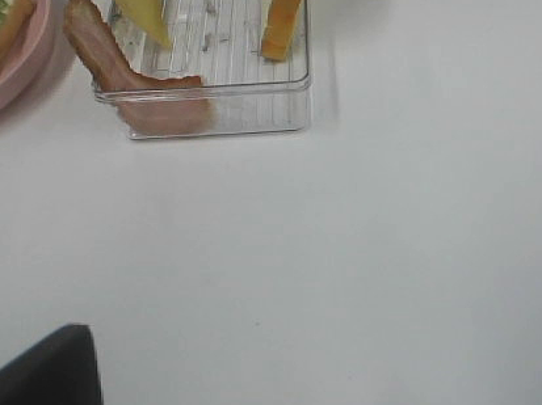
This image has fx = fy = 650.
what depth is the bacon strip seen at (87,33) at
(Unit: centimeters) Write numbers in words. Thirty-nine centimetres.
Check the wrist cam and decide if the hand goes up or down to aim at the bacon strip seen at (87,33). Up.
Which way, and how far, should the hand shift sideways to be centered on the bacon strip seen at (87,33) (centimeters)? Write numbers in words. Left thirteen centimetres.
